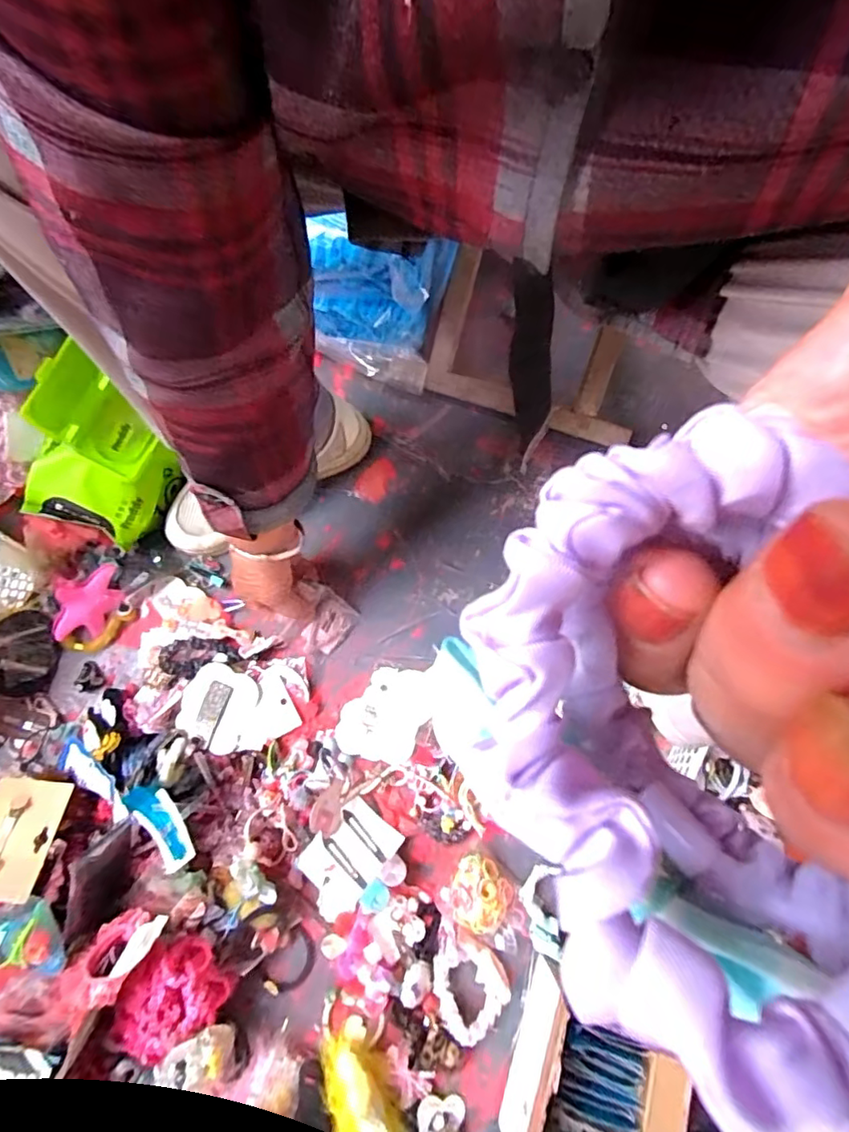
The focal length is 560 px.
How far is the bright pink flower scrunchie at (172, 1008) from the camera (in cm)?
44.8
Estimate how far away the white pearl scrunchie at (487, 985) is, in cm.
48.1
